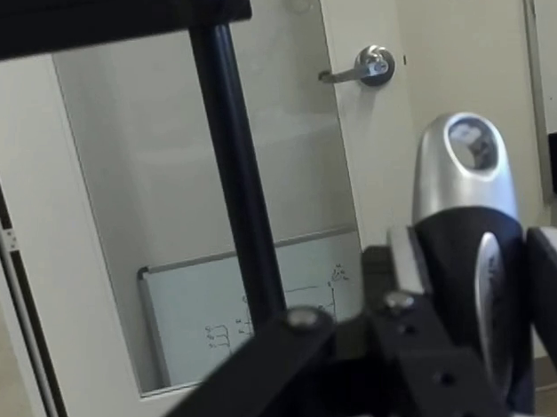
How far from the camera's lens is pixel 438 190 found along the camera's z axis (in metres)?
0.16

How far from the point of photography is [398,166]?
1.58m

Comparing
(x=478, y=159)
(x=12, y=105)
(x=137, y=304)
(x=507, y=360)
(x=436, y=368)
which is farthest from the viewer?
(x=137, y=304)

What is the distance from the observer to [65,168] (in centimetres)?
156.3

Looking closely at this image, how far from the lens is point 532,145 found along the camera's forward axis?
5.651ft

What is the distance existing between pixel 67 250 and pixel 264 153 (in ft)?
1.71

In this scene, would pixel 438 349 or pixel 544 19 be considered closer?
pixel 438 349

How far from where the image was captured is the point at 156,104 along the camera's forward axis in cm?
162.2

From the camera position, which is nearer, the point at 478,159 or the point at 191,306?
the point at 478,159

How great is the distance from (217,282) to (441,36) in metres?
0.87

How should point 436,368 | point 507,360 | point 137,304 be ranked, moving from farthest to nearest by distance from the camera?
point 137,304, point 507,360, point 436,368

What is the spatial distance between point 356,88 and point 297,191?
0.31 m

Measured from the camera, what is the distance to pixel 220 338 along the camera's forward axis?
180.8cm

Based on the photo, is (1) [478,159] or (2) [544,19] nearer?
(1) [478,159]

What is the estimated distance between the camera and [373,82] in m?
1.52

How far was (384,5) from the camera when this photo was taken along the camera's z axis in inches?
57.32

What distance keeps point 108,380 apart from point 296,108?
2.713ft

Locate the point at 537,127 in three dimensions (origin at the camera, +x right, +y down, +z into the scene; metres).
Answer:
(0.702, -0.221, 1.701)

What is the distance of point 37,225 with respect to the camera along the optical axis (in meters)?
1.59

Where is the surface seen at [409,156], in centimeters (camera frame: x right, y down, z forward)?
(32.2, -12.8, 157.9)

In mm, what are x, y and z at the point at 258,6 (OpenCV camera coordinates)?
(-45, -470, 1520)

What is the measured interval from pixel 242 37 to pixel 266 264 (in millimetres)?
1125

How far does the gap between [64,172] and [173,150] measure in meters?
0.26
